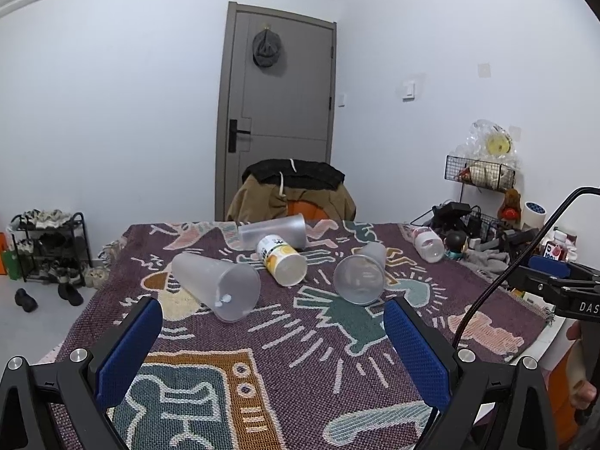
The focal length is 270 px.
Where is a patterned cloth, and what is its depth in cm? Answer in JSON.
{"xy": [303, 388], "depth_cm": 24.8}
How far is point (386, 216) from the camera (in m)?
1.44
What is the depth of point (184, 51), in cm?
151.1
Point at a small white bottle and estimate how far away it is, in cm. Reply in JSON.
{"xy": [428, 244], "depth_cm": 57.7}
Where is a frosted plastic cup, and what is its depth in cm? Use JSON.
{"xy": [224, 285], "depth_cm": 34.2}
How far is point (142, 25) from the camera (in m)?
1.34
